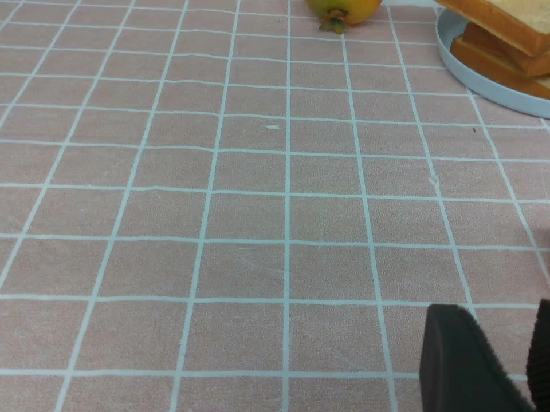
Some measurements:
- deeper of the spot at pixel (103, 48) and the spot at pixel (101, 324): the spot at pixel (103, 48)
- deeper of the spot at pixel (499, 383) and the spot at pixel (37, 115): the spot at pixel (37, 115)
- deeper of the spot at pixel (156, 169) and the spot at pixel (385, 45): the spot at pixel (385, 45)
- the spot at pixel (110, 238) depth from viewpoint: 27.4 cm
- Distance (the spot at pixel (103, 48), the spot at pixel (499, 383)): 39.4 cm
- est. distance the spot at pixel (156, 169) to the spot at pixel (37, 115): 9.3 cm
